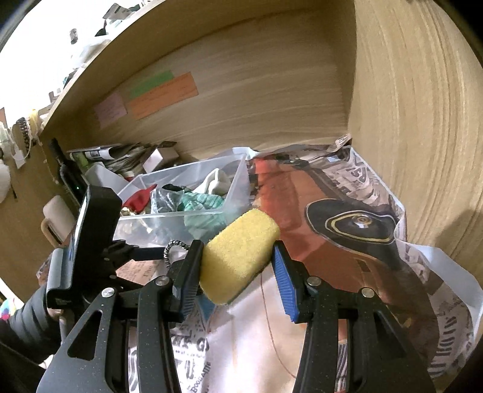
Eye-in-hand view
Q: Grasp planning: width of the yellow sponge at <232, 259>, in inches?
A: 1.3 in
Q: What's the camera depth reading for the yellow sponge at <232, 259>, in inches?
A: 4.1 in
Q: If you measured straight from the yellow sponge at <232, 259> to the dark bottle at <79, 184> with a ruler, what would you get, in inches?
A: 19.5 in
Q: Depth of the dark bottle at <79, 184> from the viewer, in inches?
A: 14.3 in
